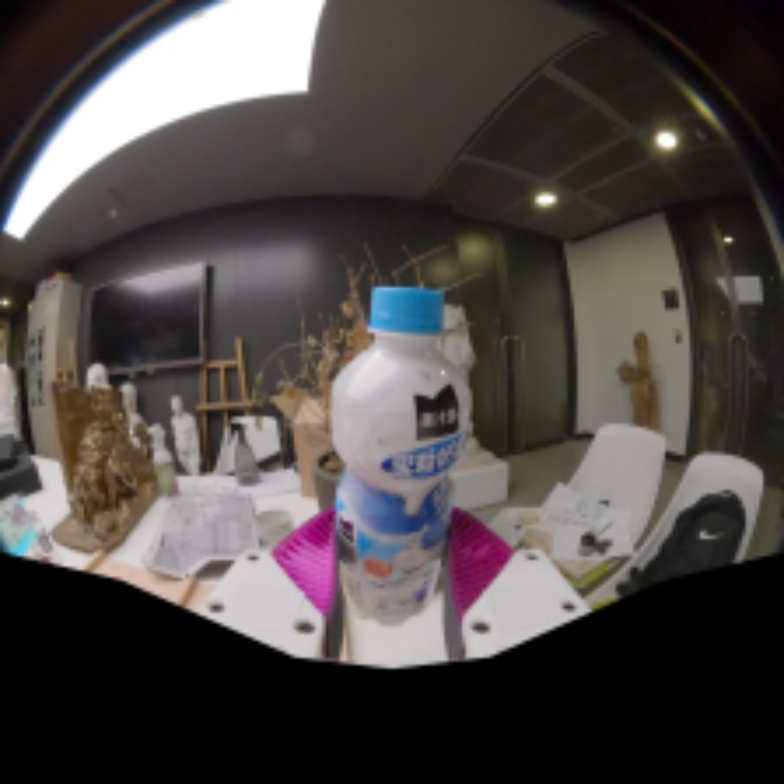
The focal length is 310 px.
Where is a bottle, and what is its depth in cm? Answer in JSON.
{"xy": [400, 411], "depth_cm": 9.3}
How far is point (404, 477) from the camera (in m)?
0.098
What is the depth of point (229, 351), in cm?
228.1
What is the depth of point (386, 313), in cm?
9.7
